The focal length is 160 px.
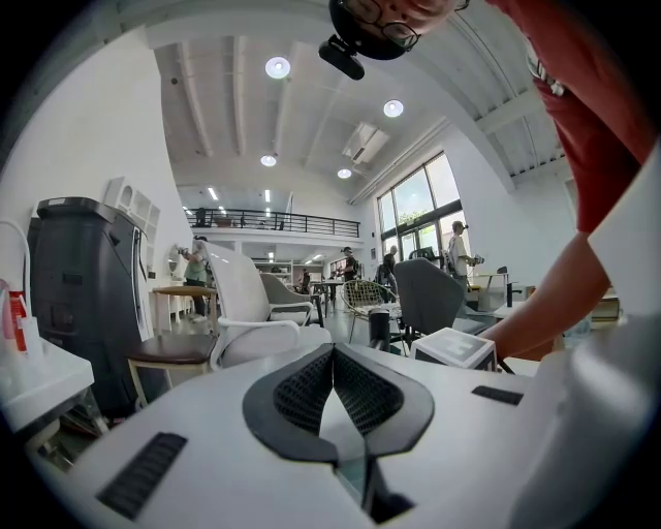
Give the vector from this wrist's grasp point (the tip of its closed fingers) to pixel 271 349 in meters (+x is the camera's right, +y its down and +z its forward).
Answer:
(-0.227, 0.252, 0.402)

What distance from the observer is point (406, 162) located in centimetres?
356.5

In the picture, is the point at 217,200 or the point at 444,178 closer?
the point at 444,178

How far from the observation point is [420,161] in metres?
3.268

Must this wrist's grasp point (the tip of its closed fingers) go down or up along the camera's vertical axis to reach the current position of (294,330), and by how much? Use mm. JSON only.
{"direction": "down", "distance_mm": 137}

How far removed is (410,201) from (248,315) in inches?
192.27

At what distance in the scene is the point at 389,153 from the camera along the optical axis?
149.87 inches

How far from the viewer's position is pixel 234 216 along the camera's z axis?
16.488ft

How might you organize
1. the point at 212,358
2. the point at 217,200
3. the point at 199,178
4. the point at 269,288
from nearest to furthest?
the point at 212,358, the point at 269,288, the point at 199,178, the point at 217,200

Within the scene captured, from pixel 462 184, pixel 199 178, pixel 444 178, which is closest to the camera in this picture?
pixel 462 184

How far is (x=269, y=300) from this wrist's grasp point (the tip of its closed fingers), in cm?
98.8

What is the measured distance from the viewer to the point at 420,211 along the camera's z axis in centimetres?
382.9

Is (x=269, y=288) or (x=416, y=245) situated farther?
(x=416, y=245)

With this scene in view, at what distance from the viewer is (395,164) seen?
148.47 inches

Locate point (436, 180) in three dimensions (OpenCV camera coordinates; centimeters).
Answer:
(267.6, -219.7, 321.9)

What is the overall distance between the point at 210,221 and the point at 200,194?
1056 mm

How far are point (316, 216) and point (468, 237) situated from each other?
15.275 ft

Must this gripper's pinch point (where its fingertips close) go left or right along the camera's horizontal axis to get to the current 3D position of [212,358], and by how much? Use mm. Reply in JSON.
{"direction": "left", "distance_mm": 475}

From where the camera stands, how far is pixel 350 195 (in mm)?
5806

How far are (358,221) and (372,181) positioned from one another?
1801 mm

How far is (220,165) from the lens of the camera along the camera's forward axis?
3.914 m

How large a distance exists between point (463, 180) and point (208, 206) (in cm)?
756.2

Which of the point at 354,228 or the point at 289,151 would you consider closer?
the point at 289,151

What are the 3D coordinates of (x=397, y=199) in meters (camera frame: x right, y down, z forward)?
(2.135, -2.157, 4.585)

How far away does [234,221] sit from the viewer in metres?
5.026

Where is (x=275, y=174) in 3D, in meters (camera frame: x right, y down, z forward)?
(-1.863, -3.103, 4.608)

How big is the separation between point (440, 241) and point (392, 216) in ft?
6.209
